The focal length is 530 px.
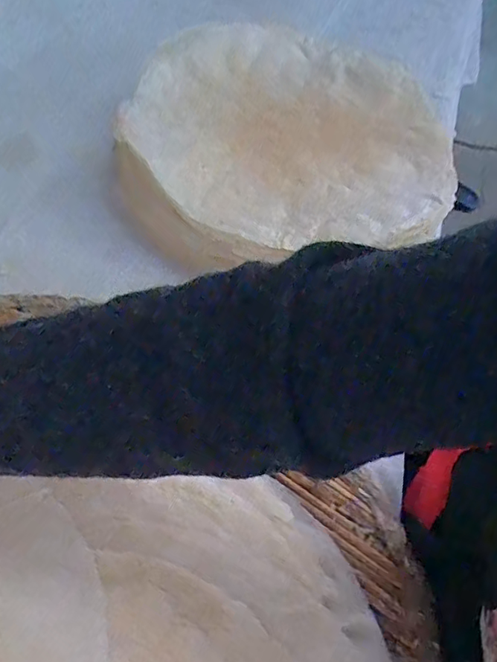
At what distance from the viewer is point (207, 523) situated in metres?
0.380

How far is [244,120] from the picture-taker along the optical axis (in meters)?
0.640

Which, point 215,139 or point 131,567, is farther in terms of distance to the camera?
point 215,139

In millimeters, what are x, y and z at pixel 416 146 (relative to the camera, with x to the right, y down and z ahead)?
(208, -228, 653)

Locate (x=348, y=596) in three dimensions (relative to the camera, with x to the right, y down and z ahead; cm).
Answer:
(7.2, 19.1, 37.8)

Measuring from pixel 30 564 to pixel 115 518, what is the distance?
58mm

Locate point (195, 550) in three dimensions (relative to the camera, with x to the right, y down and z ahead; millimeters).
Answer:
(-36, 150, 362)

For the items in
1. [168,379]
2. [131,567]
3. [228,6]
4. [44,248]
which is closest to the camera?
[168,379]

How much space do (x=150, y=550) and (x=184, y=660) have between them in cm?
6.8

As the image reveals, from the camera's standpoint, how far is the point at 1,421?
0.843ft

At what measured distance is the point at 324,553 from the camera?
394 millimetres

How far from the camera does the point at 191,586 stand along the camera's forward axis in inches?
13.57

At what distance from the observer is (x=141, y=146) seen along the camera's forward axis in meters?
0.551

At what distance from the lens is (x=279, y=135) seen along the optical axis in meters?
0.635

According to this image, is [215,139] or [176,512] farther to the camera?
[215,139]

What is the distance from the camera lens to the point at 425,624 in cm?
38.2

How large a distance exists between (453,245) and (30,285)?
456mm

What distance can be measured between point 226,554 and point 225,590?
0.024 m

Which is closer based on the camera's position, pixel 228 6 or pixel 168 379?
pixel 168 379

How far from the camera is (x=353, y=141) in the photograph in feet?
2.079

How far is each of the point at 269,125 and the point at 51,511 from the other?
1.619 ft

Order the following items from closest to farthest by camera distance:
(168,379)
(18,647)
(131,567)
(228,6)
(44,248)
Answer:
1. (168,379)
2. (18,647)
3. (131,567)
4. (44,248)
5. (228,6)

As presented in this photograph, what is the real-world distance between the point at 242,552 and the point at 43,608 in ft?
0.432
